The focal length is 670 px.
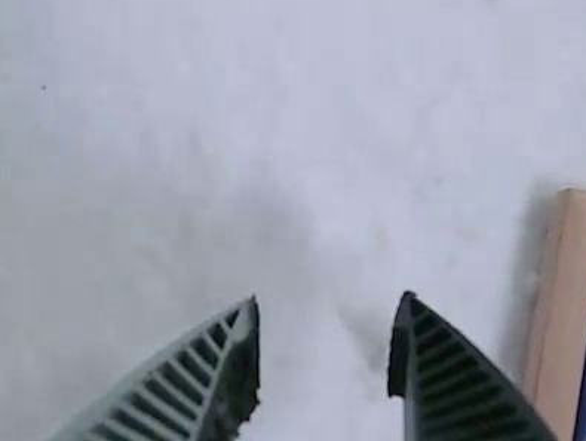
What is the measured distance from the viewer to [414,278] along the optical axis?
0.155m

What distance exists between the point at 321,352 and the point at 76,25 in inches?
3.71

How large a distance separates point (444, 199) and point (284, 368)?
2.09 inches

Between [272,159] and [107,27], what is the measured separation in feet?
0.162

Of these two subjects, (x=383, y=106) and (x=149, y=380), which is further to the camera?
(x=383, y=106)

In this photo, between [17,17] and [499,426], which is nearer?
[499,426]

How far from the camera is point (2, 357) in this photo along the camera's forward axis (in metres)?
0.151

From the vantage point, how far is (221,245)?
0.154 m

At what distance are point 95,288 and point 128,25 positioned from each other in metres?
0.061

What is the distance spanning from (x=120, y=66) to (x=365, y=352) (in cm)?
8.7

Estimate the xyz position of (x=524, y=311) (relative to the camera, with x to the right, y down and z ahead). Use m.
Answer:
(0.052, 0.020, 0.155)

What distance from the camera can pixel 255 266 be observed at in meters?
0.154

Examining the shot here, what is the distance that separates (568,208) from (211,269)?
0.269ft

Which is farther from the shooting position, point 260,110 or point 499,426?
point 260,110

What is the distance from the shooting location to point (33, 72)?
155mm

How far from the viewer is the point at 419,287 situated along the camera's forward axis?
15.5 centimetres

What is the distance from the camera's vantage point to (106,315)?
15.2 centimetres

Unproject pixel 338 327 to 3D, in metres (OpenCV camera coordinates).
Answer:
(0.010, 0.024, 0.154)

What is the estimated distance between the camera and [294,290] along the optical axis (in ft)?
0.504

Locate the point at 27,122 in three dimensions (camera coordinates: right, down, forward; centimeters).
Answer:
(-6.1, -2.3, 15.4)

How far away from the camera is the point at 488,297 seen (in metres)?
0.155
